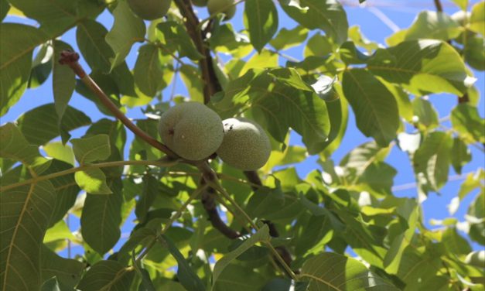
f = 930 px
Can the hand, opened 0.1 meters, get around the green leaf at <424, 67>? Format: JSON
Answer: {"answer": true}
Can the hand, opened 0.02 meters, get around the green walnut at <191, 130>? Format: JSON
Answer: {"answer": false}
How wide should I open the fingers to get around the leaf stem at <254, 225> in metres? Format: JSON
Answer: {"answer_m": 0.003}
